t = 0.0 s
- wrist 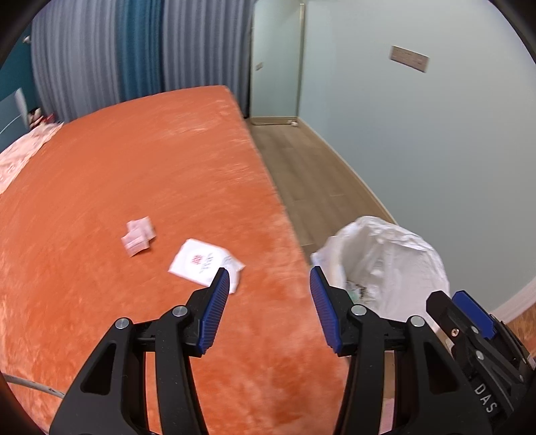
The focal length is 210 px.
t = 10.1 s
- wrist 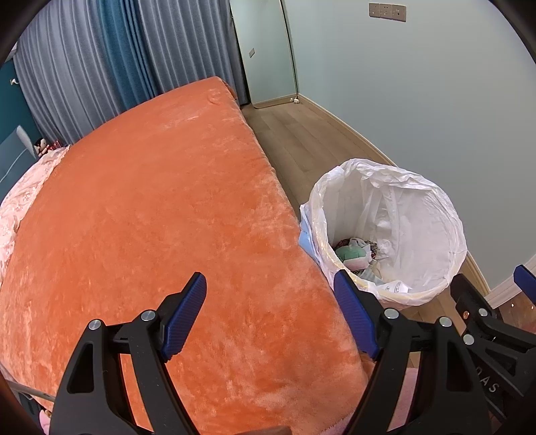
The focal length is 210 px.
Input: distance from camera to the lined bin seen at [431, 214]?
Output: 277 mm
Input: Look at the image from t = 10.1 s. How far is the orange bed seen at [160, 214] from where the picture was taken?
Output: 353 mm
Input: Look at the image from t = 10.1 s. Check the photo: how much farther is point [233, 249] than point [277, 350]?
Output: 92 mm
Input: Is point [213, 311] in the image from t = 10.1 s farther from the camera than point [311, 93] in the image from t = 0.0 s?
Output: No
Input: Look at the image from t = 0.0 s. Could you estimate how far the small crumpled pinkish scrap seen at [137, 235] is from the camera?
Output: 301 mm
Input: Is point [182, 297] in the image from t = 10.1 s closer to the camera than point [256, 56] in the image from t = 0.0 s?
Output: Yes
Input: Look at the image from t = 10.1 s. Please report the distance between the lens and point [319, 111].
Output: 1538 mm
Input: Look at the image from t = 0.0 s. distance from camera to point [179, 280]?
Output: 281 mm
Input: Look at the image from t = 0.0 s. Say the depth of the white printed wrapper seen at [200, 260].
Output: 296 mm
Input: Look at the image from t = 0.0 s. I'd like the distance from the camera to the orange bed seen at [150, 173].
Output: 457 mm
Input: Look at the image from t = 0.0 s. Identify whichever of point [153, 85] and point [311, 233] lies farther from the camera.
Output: Point [153, 85]
